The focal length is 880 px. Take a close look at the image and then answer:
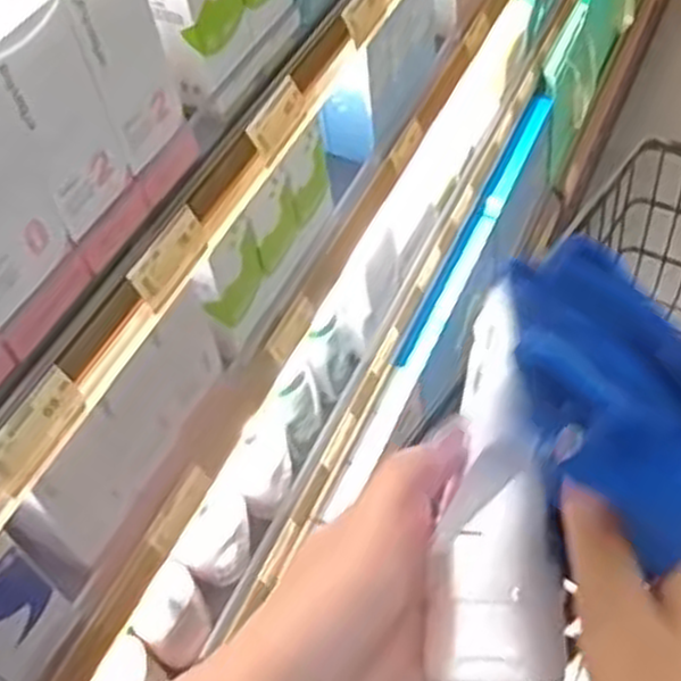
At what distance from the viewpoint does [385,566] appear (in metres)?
0.284

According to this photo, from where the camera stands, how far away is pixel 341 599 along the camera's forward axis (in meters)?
0.281

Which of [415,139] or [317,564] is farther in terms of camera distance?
[415,139]

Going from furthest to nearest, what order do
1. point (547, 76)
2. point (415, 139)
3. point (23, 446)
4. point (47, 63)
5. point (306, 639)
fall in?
point (547, 76) > point (415, 139) > point (23, 446) > point (47, 63) > point (306, 639)

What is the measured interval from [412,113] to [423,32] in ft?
0.279

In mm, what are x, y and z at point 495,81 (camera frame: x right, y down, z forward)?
(221, -371, 1214)

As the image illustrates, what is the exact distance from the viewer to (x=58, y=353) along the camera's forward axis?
519mm

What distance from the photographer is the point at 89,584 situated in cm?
64.2

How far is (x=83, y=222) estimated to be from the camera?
51.2 cm

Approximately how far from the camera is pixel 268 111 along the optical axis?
633mm

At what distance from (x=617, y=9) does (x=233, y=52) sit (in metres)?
1.314

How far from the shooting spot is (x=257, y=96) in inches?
24.55

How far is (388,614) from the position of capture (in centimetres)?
28.7

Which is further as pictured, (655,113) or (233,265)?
(655,113)

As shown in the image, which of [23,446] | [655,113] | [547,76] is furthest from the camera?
[655,113]

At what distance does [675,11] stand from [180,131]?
80.69 inches

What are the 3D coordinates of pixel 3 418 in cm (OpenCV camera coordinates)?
(-17.7, 3.9, 49.6)

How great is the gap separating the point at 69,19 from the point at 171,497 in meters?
0.369

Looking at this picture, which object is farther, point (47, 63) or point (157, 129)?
point (157, 129)

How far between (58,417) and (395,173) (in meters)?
0.479

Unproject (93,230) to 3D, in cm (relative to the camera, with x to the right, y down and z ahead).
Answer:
(-14.2, -6.5, 52.2)

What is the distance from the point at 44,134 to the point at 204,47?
0.141 meters

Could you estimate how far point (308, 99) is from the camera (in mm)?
670
